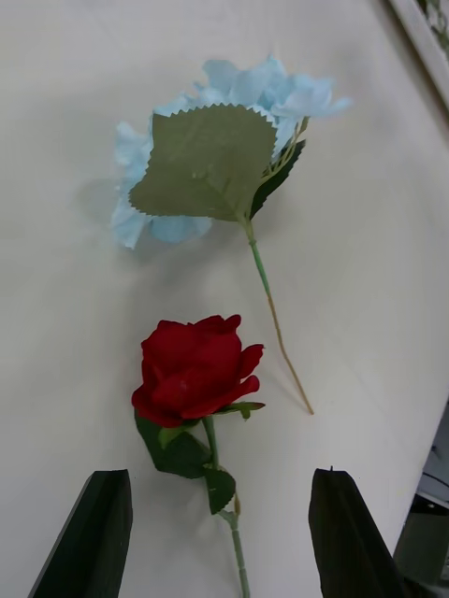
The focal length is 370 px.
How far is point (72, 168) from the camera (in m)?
0.260
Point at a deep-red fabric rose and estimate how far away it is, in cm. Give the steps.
Position in the image: (180, 372)
Opposite edges: (142, 376), (256, 364)
Apparent size = √((256 - 142)² + (376 - 364)²) = 115 px
Real size ≈ 7.5 cm
Distance from the camera = focal length × real size / apparent size = 370 × 7.5 / 115 = 24.1 cm
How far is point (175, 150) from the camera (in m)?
0.174
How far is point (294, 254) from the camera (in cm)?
36.6
